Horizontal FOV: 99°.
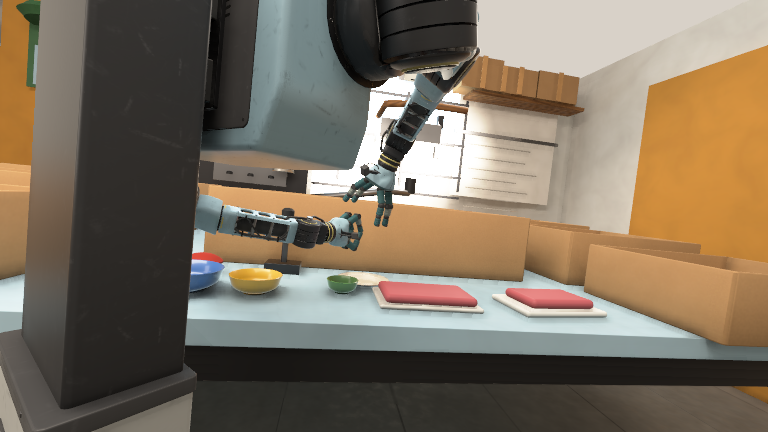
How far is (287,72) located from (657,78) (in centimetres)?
438.4

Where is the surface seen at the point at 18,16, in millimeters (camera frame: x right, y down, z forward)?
(-3622, -1977, 3259)

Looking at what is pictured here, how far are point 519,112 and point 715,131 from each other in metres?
1.913

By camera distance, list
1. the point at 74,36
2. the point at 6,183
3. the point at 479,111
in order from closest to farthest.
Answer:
the point at 74,36, the point at 6,183, the point at 479,111

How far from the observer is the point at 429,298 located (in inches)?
35.82

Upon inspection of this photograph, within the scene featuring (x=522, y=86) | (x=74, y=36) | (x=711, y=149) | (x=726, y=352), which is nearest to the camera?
(x=74, y=36)

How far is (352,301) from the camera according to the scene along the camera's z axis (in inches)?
36.27

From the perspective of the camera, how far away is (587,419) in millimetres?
1824

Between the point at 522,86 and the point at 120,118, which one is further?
the point at 522,86

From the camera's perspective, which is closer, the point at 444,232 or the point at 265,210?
the point at 265,210

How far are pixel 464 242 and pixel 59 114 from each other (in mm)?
1267

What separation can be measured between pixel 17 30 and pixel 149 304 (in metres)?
4.936

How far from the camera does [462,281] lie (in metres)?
1.320

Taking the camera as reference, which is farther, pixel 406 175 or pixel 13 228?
pixel 406 175

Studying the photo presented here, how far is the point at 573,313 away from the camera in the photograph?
0.975 metres

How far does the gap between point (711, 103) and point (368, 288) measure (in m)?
3.408

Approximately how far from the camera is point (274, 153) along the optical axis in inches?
12.72

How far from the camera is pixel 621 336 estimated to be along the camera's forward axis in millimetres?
872

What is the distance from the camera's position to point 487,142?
13.612 ft

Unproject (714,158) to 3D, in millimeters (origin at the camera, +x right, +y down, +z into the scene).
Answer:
(2666, -464, 2653)

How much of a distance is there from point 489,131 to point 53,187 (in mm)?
4315

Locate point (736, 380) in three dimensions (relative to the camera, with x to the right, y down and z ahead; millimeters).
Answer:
(1019, 475, 950)

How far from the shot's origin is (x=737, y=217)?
8.093ft
